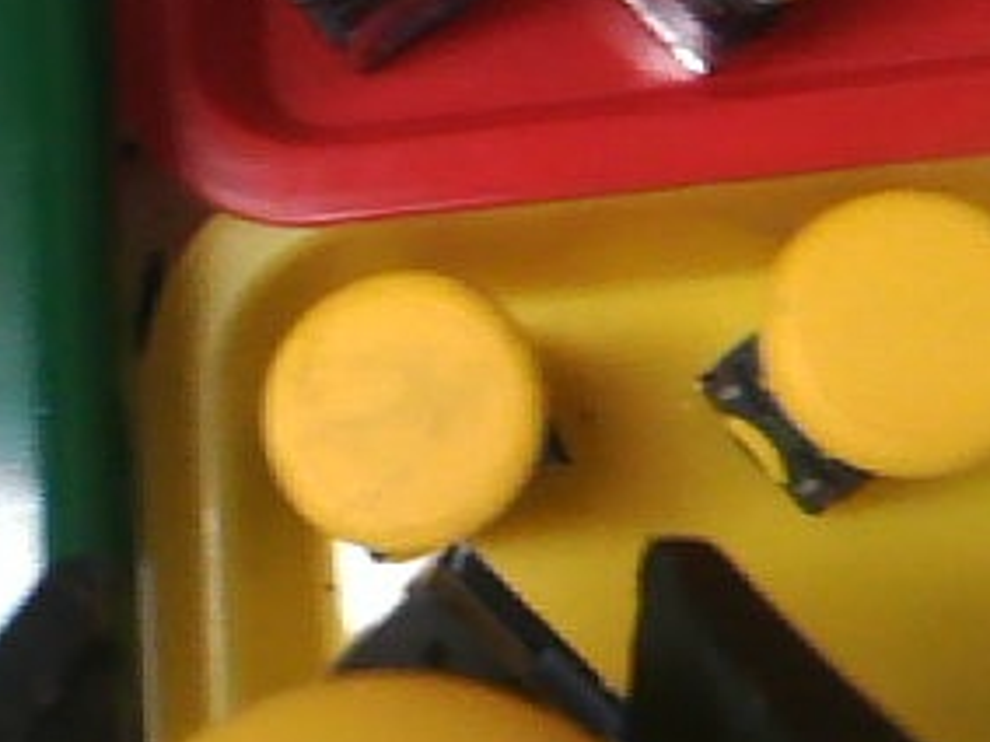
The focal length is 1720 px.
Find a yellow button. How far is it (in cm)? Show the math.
Pixel: (914, 323)
Endpoints: (907, 194), (907, 477)
Apparent size = 477 - 194 = 283 px
Real size ≈ 3.7 cm
Distance = focal length · real size / apparent size = 1720 · 3.7 / 283 = 22.5 cm
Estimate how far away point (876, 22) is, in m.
0.310
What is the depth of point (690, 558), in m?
0.110
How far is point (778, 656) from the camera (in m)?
0.096
